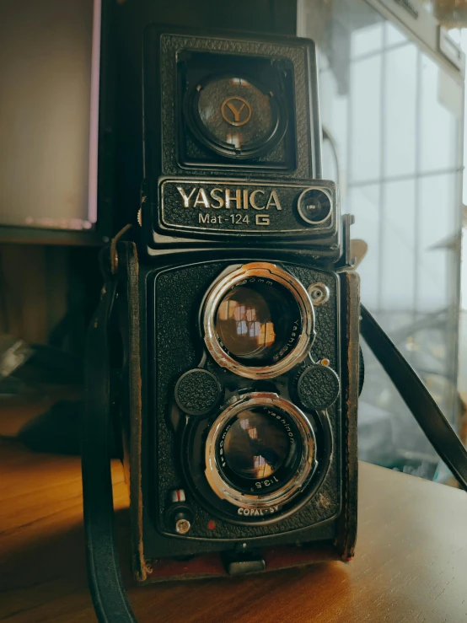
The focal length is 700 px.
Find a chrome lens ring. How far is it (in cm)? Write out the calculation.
Position in the image: (288, 485)
Edge pixels: (229, 502), (292, 404)
Size in the image = sqrt((292 - 229)**2 + (502 - 404)**2) = 117 px
True size ~ 3.9 cm
Depth = focal length * true size / size in the image = 700 * 3.9 / 117 = 23.3 cm
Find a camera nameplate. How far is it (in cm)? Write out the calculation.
Position in the image: (240, 208)
Edge pixels: (159, 203), (336, 212)
Size in the image = sqrt((336 - 159)**2 + (212 - 203)**2) = 177 px
True size ~ 5.8 cm
Depth = focal length * true size / size in the image = 700 * 5.8 / 177 = 22.9 cm
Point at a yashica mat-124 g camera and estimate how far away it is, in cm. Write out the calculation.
Position in the image: (227, 320)
Edge pixels: (222, 573), (235, 34)
Size in the image = sqrt((235 - 222)**2 + (573 - 34)**2) = 539 px
True size ~ 18.2 cm
Depth = focal length * true size / size in the image = 700 * 18.2 / 539 = 23.6 cm
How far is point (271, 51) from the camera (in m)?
0.251
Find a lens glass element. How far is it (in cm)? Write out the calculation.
Position in the image: (258, 321)
Edge pixels: (255, 276), (261, 364)
Size in the image = sqrt((261 - 255)**2 + (364 - 276)**2) = 88 px
True size ~ 3.0 cm
Depth = focal length * true size / size in the image = 700 * 3.0 / 88 = 23.9 cm
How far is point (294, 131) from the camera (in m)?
0.250
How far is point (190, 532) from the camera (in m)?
0.232
